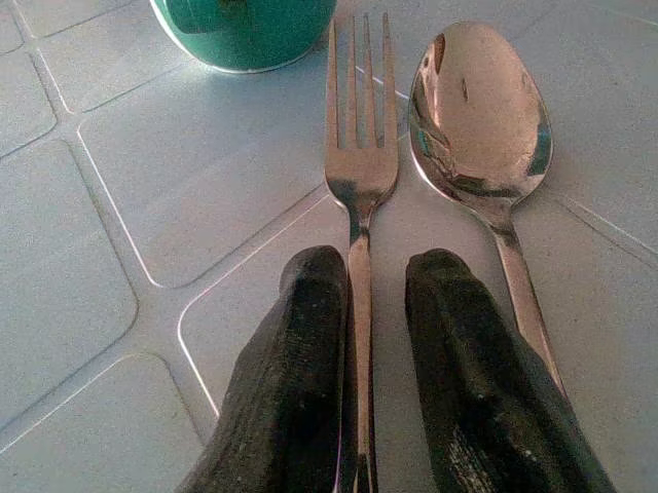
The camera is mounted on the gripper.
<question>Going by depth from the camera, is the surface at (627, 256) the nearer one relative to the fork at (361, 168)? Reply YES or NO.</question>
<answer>YES.</answer>
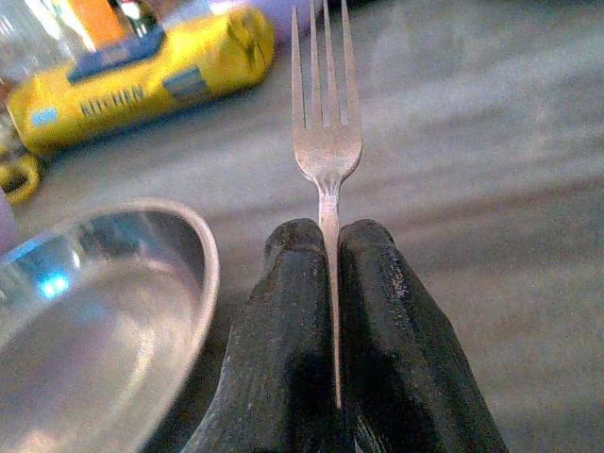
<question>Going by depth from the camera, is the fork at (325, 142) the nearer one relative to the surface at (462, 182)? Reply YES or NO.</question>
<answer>YES.</answer>
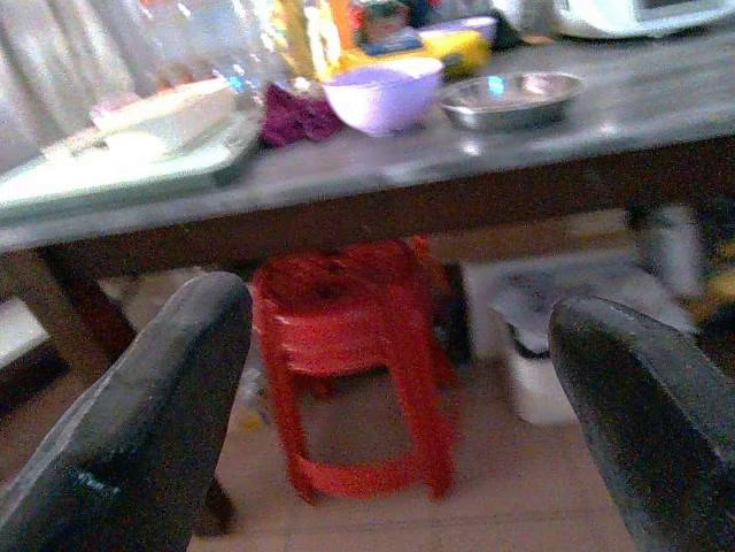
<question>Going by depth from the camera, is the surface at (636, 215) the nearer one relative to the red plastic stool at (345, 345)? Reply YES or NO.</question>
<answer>NO.</answer>
